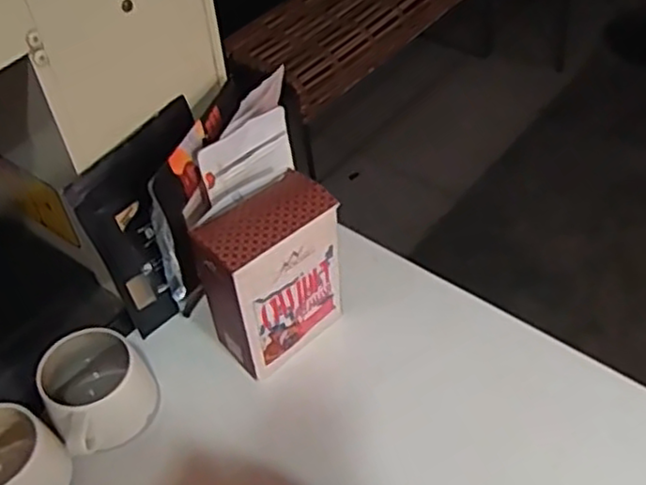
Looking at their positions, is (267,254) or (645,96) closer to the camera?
(267,254)

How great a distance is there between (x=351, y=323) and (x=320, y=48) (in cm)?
125.4

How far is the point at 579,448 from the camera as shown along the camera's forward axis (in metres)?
0.569

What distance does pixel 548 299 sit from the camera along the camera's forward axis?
1786 mm

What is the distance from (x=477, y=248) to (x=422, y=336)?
50.57 inches

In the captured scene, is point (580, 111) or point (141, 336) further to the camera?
point (580, 111)

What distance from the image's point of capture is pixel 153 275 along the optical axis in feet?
2.044

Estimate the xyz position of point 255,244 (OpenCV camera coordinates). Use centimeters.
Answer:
(-5.1, 0.2, 52.5)

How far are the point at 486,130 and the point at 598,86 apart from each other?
0.360m

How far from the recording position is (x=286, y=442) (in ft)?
1.914

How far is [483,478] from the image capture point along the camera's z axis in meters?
0.560

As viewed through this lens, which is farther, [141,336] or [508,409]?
[141,336]

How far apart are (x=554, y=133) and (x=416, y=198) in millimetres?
450

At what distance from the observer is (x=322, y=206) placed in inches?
21.64

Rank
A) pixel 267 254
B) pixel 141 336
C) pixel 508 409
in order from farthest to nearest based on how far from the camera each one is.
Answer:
pixel 141 336
pixel 508 409
pixel 267 254

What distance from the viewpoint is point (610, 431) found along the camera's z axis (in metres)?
0.574

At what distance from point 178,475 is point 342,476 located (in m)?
0.134

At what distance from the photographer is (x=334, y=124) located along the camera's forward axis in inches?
83.29

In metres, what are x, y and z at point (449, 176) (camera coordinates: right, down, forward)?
(0.404, -0.212, 2.215)

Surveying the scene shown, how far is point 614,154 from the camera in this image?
2014 mm

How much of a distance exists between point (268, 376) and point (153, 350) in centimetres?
11.7

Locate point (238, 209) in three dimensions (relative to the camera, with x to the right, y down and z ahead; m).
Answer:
(-0.068, -0.027, 0.555)

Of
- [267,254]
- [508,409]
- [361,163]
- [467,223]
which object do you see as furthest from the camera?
[361,163]
